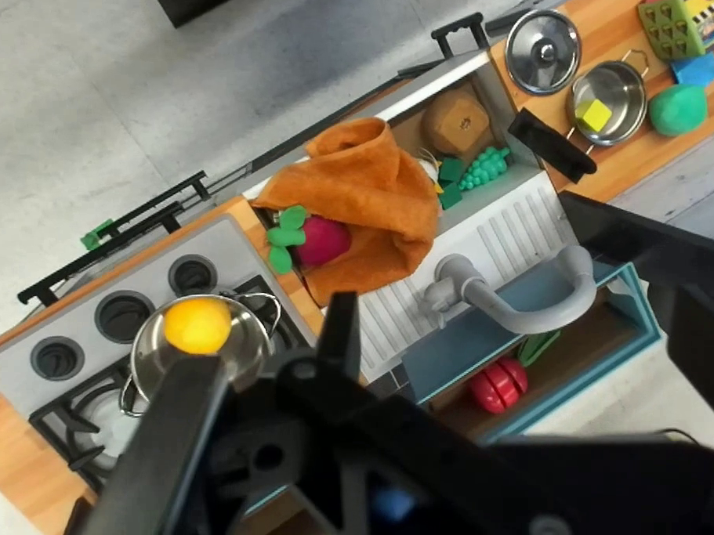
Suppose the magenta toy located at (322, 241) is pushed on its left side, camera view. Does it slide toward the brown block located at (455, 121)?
yes
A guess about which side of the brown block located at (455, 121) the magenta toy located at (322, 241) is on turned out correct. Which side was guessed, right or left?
left
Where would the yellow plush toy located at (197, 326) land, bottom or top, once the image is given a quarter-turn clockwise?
top
